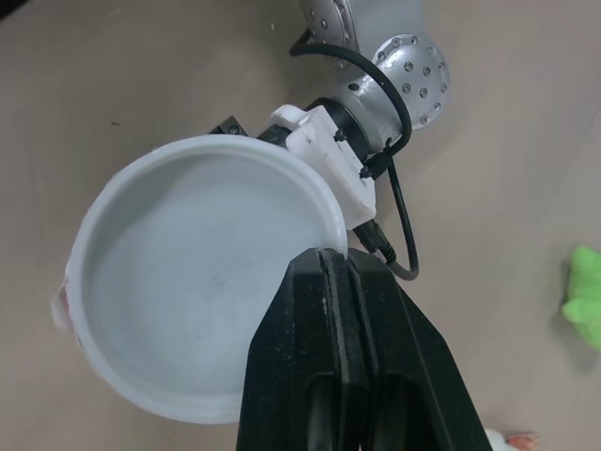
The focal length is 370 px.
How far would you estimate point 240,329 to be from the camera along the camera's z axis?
0.107 meters

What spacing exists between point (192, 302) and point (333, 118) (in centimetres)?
13.9

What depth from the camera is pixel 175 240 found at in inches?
4.17

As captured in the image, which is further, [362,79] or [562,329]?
[562,329]

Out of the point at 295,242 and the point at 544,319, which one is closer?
the point at 295,242

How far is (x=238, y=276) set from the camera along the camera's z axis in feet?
0.363

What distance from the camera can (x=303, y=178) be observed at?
3.96 inches

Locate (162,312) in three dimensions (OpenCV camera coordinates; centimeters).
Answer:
(-3.9, 2.4, 10.4)

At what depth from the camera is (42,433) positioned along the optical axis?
191 mm

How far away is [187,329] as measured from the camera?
105 mm

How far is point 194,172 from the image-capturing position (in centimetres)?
10.1

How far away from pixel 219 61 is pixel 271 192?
164 mm

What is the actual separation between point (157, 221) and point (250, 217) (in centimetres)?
2.6

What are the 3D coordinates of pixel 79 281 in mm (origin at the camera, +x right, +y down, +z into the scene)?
(-53, 13, 88)

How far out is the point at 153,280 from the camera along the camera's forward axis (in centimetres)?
10.4

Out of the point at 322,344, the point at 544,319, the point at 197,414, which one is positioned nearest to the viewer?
the point at 322,344

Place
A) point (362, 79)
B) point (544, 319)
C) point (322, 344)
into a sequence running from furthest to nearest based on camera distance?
point (544, 319), point (362, 79), point (322, 344)

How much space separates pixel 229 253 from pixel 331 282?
0.047 meters

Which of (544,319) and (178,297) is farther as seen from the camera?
(544,319)

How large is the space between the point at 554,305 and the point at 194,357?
0.382 meters

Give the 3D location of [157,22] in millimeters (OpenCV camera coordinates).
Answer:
(-85, -121, 218)

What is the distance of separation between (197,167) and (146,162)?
0.043ft

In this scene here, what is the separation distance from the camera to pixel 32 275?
194 mm
